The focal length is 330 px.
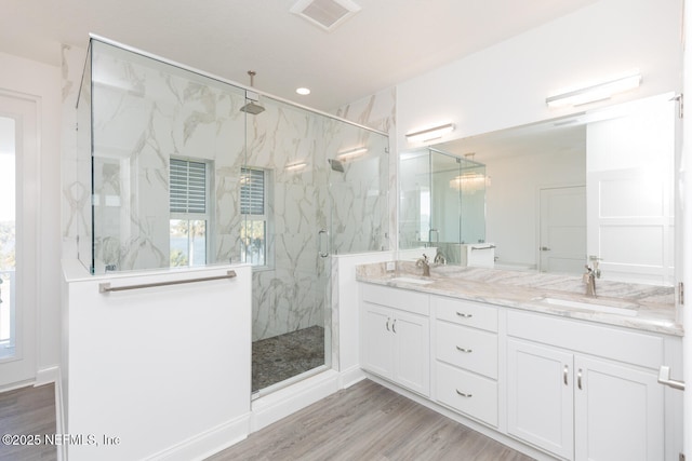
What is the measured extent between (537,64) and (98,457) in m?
3.40

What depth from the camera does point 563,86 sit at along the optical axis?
2137mm

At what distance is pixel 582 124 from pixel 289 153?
2376mm

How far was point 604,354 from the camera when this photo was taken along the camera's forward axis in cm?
157

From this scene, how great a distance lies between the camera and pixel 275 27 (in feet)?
7.27

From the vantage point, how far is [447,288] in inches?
91.0

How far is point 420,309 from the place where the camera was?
2.36m

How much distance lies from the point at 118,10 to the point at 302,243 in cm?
218

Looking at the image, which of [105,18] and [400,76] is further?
[400,76]

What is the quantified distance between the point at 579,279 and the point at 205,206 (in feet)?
8.08

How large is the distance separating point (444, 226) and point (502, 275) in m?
0.63

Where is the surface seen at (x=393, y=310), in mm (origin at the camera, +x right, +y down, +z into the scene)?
(370, 630, 2564)

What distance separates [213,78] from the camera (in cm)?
208

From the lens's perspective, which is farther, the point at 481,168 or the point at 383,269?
the point at 383,269

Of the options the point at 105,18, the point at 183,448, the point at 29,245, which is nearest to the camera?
the point at 183,448

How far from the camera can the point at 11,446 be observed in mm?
1971

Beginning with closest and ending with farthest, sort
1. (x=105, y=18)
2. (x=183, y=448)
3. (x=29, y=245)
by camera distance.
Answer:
(x=183, y=448), (x=105, y=18), (x=29, y=245)

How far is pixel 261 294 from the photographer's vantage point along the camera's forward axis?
3.34 meters

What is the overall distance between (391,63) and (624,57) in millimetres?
1533

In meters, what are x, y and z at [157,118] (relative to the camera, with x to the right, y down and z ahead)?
(-1.12, -0.67, 1.93)

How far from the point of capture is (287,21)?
2.15m

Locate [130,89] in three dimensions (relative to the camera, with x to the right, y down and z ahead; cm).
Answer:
(-120, -79, 181)
